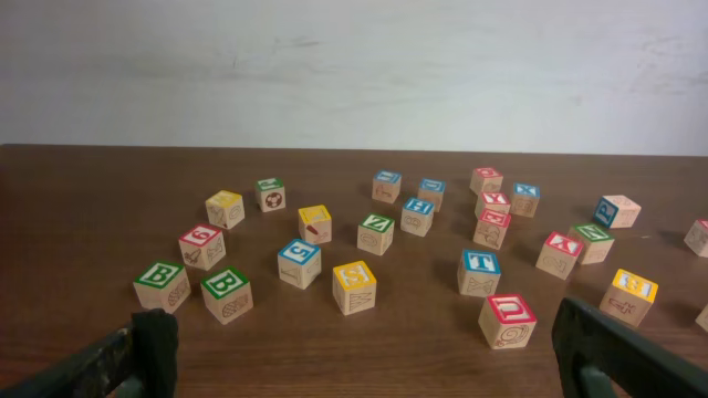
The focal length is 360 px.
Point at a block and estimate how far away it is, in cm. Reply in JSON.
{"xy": [507, 318], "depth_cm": 27.6}
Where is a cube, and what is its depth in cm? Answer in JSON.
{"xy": [160, 285], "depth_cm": 29.4}
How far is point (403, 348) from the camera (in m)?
0.286
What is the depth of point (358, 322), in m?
0.308
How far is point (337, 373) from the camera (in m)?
0.266
